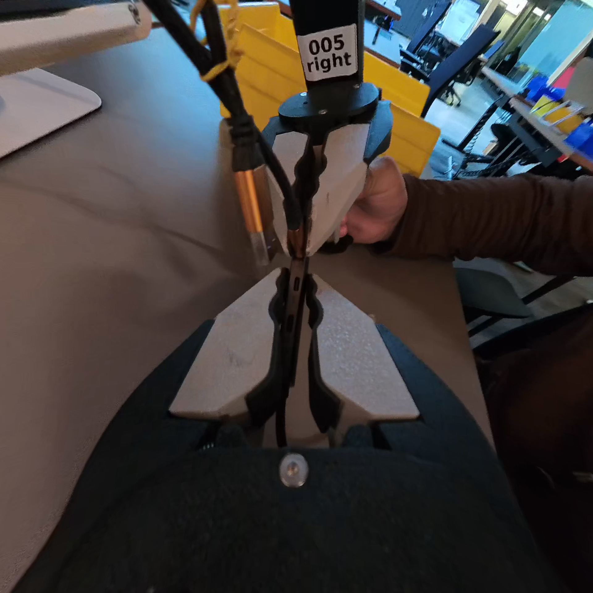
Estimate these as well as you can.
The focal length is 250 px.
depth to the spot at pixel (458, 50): 172.1 cm.
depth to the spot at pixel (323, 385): 7.1 cm.
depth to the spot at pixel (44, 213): 18.8 cm.
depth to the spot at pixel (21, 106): 23.5 cm.
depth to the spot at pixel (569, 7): 404.5 cm.
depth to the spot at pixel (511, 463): 29.2 cm.
